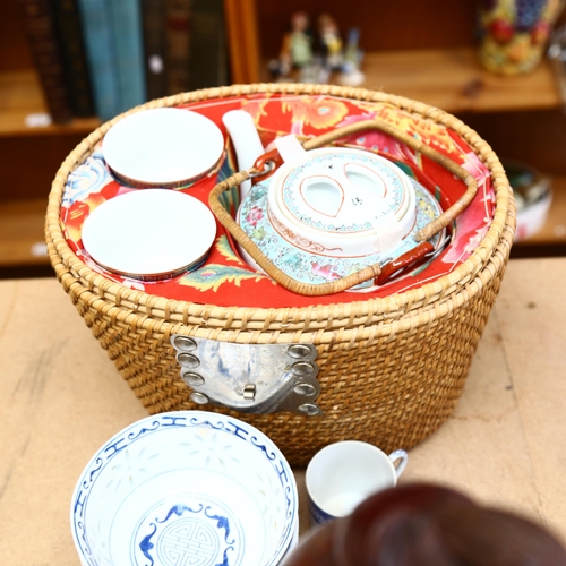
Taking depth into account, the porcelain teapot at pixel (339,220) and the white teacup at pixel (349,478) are 0.153 m apart.
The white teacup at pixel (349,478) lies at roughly 0.583 m from the camera.
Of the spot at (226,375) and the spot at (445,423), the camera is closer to the spot at (226,375).
